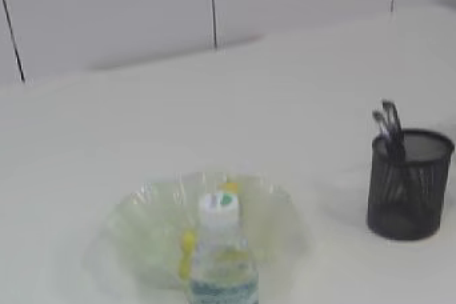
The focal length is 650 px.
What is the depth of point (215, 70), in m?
1.12
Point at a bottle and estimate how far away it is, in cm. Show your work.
Position in the image: (223, 275)
Edges: (190, 286), (257, 283)
Span in the image = √((257 - 190)² + (286 - 283)²) = 67 px
Physical span ≈ 5.0 cm
Distance from the camera = focal length · physical span / span in the image = 650 · 5.0 / 67 = 48.5 cm
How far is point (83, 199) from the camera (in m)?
0.82
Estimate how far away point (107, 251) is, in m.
0.72
